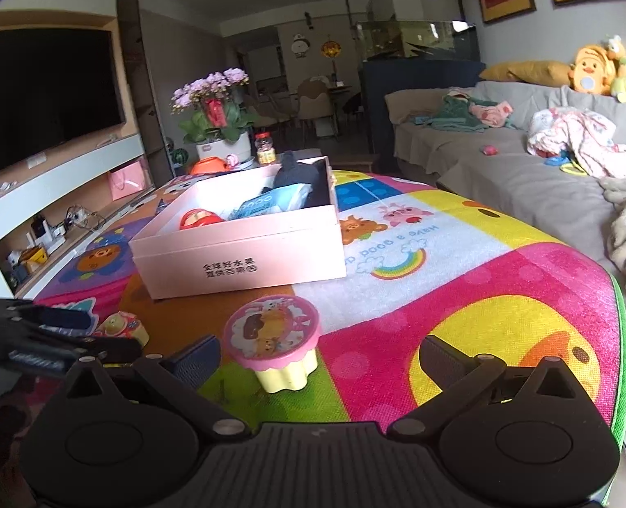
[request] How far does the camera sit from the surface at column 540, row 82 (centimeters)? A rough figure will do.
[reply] About 99cm.
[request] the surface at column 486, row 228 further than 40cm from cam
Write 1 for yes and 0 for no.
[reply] 0
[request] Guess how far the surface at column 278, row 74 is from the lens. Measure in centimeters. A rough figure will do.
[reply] I'd estimate 506cm.
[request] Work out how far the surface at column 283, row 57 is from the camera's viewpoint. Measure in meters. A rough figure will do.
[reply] That's 4.75m.
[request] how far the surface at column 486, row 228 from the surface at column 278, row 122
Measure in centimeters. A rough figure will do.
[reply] Roughly 416cm in a straight line.
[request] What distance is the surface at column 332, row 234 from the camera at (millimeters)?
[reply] Maybe 244mm.
